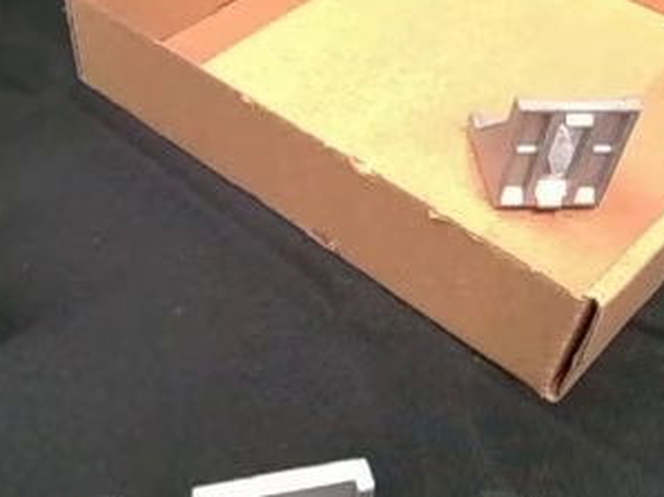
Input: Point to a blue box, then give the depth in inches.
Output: Not in this picture
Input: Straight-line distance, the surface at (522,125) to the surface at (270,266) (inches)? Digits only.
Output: 3.3
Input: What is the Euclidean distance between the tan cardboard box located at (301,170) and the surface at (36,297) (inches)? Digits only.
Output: 3.3
